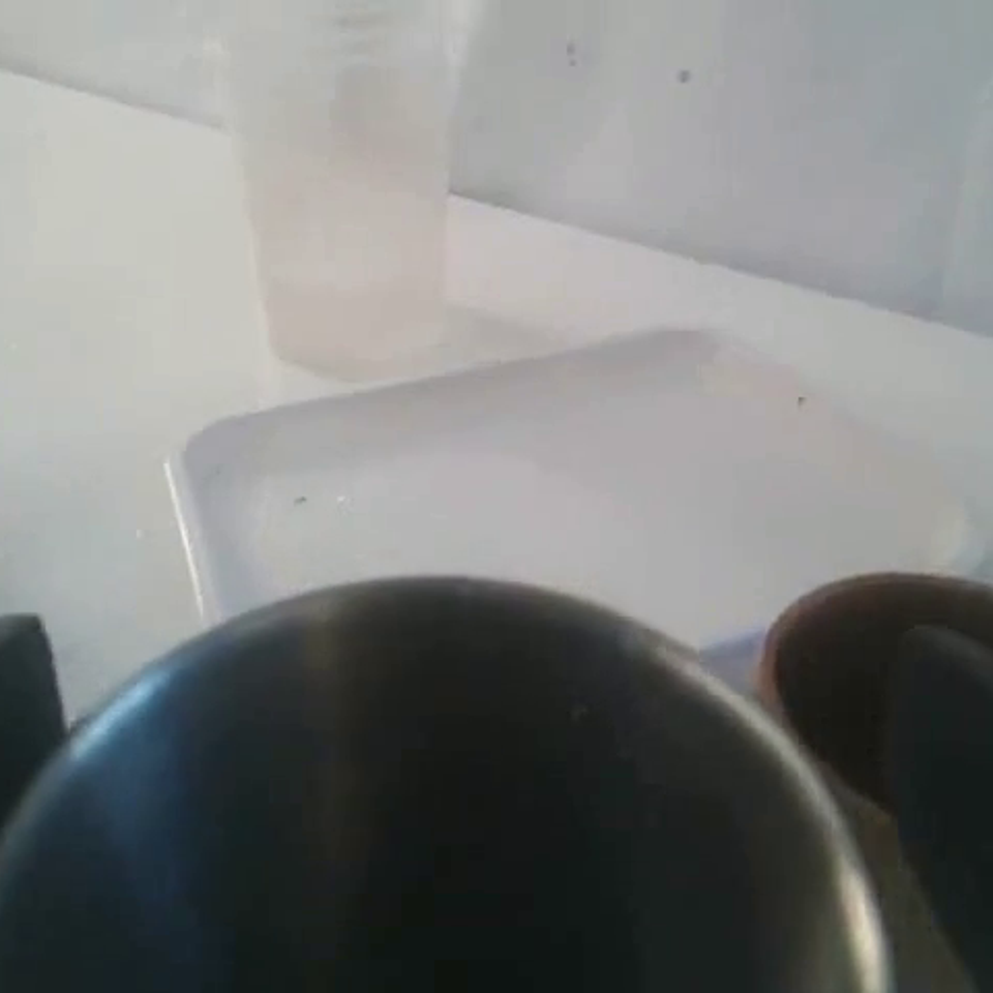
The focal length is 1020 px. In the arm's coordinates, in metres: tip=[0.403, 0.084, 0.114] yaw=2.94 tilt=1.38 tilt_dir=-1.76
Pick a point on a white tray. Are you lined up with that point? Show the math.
White tray: at (594, 478)
Spot straight below the gripper: (478, 738)
Offset right in the picture ~ 0.041 m
Offset up in the picture ~ 0.228 m
Picture right, in the arm's axes = (cos(yaw), sin(yaw)) = (cos(2.94), sin(2.94)) = (-0.980, 0.200)
Picture up, in the arm's axes = (-sin(yaw), cos(yaw)) = (-0.200, -0.980)
Move = offset right * picture right + offset up * picture up = 0.041 * (-0.980, 0.200) + 0.228 * (-0.200, -0.980) = (-0.086, -0.215) m
Target = tip + move = (0.403, 0.084) + (-0.086, -0.215) = (0.317, -0.131) m
Distance to move = sqrt((-0.086)**2 + (-0.215)**2) = 0.232 m
Lined up (within 0.02 m)? 0.232 >= 0.02, so no
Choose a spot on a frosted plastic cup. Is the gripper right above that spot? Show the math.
Frosted plastic cup: at (348, 185)
Spot straight below the gripper: (478, 738)
Offset right in the picture ~ -0.050 m
Offset up in the picture ~ 0.335 m
Picture right, in the arm's axes = (cos(yaw), sin(yaw)) = (cos(2.94), sin(2.94)) = (-0.980, 0.200)
Picture up, in the arm's axes = (-sin(yaw), cos(yaw)) = (-0.200, -0.980)
Move = offset right * picture right + offset up * picture up = -0.050 * (-0.980, 0.200) + 0.335 * (-0.200, -0.980) = (-0.018, -0.338) m
Target = tip + move = (0.403, 0.084) + (-0.018, -0.338) = (0.385, -0.254) m
Distance to move = sqrt((-0.018)**2 + (-0.338)**2) = 0.338 m
Lined up (within 0.02 m)? 0.338 >= 0.02, so no
